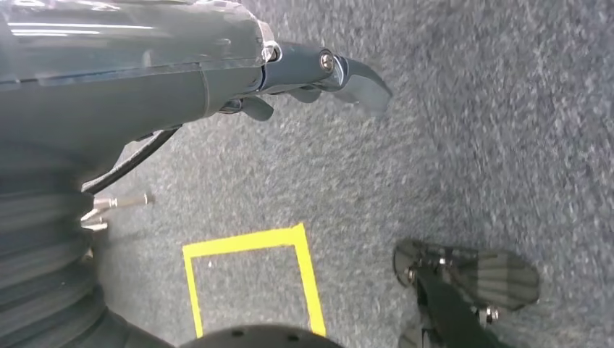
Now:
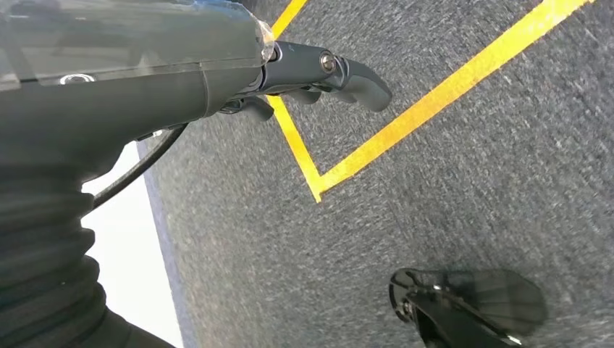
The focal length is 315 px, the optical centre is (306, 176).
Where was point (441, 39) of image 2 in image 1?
out of view
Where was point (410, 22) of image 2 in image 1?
out of view
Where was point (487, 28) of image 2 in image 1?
out of view
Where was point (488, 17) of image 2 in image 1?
out of view
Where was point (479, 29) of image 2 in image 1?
out of view
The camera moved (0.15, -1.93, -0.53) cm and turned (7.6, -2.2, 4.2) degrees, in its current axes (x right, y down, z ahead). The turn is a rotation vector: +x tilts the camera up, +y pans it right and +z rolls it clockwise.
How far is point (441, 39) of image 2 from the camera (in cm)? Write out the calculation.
In image 1: out of view, so can't triangulate
Depth ~ 26.4 cm
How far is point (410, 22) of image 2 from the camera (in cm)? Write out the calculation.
In image 1: out of view, so can't triangulate
Depth ~ 27.8 cm
